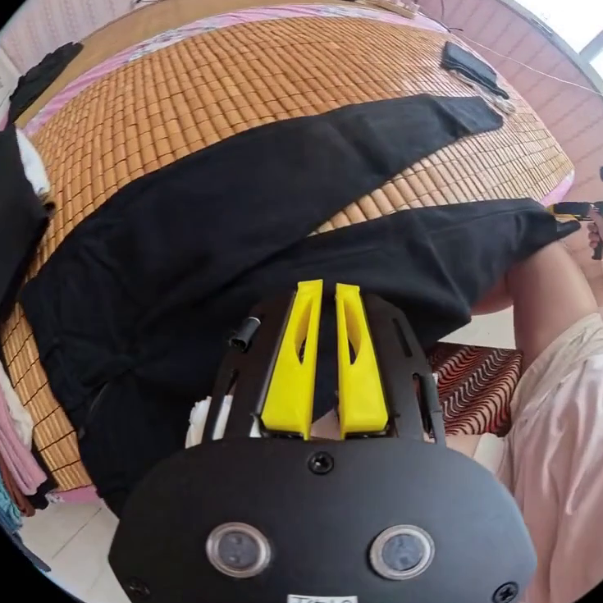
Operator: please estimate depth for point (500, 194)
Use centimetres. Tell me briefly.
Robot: Along the camera's viewing axis, point (500, 194) is 31 cm out.
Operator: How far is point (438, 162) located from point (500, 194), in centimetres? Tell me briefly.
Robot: Going straight from point (438, 162) to point (500, 194) covers 16 cm.
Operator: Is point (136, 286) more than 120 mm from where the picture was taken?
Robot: yes
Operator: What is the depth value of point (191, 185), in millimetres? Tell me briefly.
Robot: Measured from the camera, point (191, 185) is 254 mm away.
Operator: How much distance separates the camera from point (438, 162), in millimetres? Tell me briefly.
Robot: The camera sees point (438, 162) at a depth of 301 mm.
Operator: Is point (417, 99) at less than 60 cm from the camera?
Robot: yes
